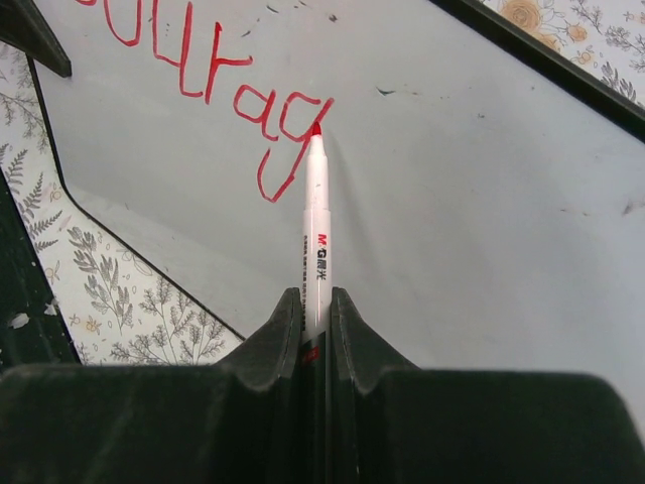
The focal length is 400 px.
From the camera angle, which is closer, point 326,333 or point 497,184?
point 326,333

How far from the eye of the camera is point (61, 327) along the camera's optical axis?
356mm

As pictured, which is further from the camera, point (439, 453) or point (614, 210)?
point (614, 210)

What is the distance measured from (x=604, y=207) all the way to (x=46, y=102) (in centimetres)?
33.2

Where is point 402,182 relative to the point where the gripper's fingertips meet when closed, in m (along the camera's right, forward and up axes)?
(0.034, 0.013, 0.045)

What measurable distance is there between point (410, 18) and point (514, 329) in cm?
13.5

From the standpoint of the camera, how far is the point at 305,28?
0.144m

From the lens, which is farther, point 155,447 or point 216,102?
point 216,102

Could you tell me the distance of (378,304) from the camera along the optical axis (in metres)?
0.216

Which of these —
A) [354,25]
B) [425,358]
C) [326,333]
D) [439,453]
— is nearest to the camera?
[439,453]

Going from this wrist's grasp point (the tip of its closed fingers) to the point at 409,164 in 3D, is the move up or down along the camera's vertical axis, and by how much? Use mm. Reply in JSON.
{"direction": "up", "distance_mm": 51}

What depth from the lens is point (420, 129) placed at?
0.476 feet

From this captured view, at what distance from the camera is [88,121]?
262 millimetres

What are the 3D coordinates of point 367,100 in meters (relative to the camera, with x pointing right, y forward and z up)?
(0.017, 0.149, 0.055)

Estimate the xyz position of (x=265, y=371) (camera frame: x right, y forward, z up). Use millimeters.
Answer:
(-10, 72, -23)

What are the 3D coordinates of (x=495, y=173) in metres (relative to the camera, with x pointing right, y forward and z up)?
(0.062, 0.141, 0.026)

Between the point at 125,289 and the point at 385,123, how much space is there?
30.2 centimetres

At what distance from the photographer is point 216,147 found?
21.0 centimetres

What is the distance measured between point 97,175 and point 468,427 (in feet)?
1.107

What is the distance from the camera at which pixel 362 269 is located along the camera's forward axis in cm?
20.6

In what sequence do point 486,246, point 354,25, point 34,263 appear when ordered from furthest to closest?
point 34,263 → point 486,246 → point 354,25

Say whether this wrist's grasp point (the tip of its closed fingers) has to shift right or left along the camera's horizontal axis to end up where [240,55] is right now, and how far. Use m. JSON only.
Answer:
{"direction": "left", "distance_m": 0.033}

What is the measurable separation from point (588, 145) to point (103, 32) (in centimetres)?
22.6

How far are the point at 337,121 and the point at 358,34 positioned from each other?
34 millimetres

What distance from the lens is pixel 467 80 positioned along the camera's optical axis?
0.422 ft

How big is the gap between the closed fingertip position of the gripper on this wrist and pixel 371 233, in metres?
0.052

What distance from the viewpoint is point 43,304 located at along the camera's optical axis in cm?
35.9
